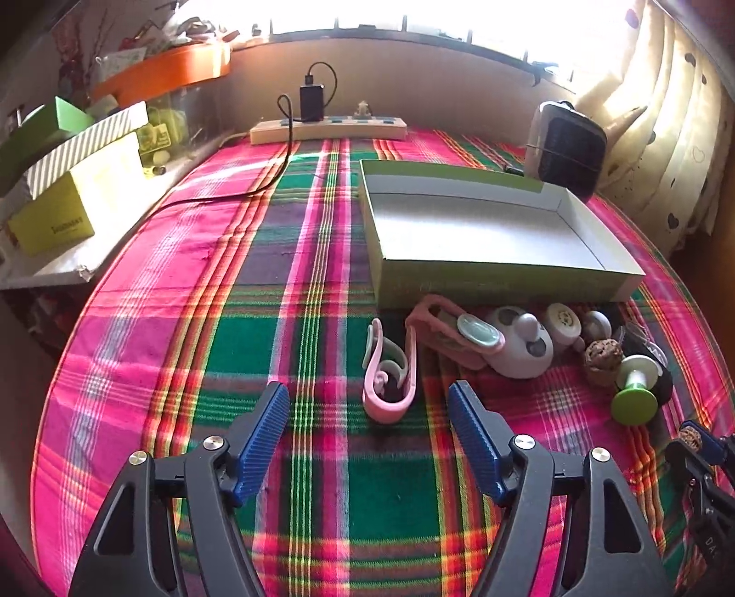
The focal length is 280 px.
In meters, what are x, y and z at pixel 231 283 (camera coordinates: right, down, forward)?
(-0.089, -0.019, 0.169)

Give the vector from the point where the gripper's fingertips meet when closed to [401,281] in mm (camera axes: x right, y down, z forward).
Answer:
(18, -51, 14)

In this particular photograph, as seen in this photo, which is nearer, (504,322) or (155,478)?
(155,478)

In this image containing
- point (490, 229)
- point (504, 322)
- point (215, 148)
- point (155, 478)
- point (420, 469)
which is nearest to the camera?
point (155, 478)

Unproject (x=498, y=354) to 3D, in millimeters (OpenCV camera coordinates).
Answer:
(65, 21, 129)

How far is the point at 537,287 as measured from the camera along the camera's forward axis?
0.490ft

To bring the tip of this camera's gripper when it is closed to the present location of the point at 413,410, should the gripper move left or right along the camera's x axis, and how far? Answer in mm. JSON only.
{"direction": "right", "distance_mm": 21}

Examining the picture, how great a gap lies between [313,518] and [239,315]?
11.5cm

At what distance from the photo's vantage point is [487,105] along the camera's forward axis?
0.453 m

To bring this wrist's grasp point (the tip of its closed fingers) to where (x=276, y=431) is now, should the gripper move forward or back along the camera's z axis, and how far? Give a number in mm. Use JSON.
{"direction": "back", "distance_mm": 34}

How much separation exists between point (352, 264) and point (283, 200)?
0.366 ft

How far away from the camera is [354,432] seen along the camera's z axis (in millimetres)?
116

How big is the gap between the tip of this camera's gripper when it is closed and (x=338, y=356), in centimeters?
2.1

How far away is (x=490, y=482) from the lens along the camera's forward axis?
6.6cm

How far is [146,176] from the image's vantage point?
314 mm

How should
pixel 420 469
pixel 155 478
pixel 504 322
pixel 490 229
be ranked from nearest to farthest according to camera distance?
pixel 155 478
pixel 420 469
pixel 504 322
pixel 490 229

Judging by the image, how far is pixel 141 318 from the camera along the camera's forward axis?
0.146 m

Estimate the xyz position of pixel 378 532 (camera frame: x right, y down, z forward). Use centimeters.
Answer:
(0.4, 8.7, 8.7)

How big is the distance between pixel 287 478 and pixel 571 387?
15.7 centimetres

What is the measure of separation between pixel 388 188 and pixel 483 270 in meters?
0.147

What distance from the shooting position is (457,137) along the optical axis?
1.499 feet

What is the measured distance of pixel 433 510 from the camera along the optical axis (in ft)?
0.307

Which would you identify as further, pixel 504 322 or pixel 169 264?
pixel 169 264

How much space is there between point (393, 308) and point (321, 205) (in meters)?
0.131

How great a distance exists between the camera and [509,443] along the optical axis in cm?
7.3

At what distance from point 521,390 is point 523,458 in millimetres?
75
